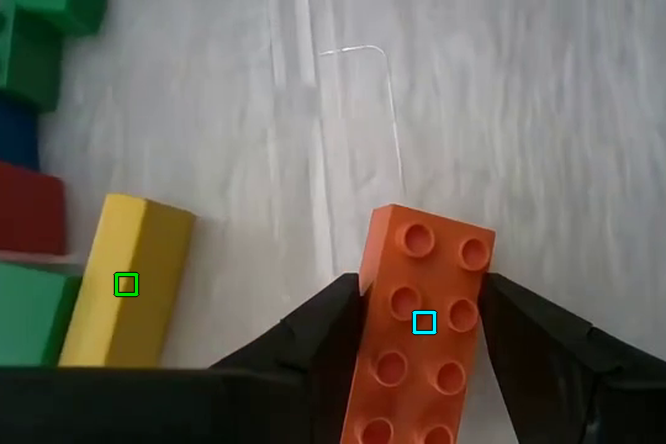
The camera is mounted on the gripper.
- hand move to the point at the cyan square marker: right: 0.003 m / down: 0.002 m / back: 0.010 m
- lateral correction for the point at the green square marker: left: 0.080 m
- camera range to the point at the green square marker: 0.113 m
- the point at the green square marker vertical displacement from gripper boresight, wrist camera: up: 0.001 m
